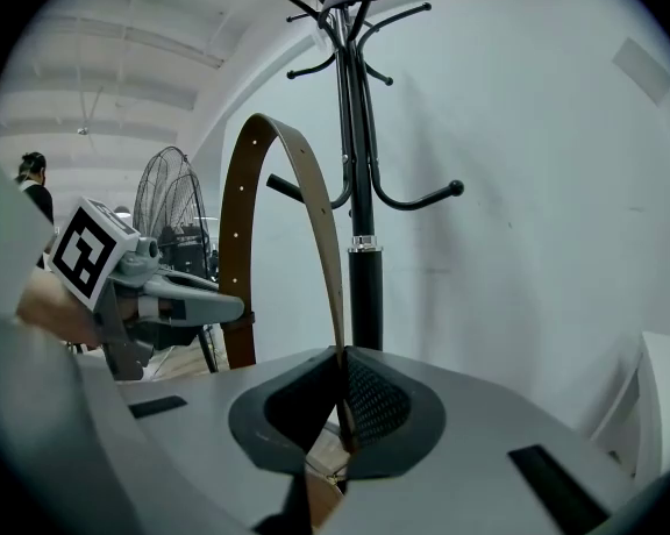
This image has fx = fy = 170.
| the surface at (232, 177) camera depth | 141 millimetres |
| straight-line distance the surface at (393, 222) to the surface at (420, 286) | 204 millimetres |
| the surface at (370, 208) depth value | 236 millimetres |
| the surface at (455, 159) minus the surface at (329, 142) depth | -222 millimetres |
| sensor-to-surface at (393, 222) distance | 497 millimetres |
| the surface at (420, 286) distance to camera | 471 millimetres |
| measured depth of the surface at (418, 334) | 485 millimetres |
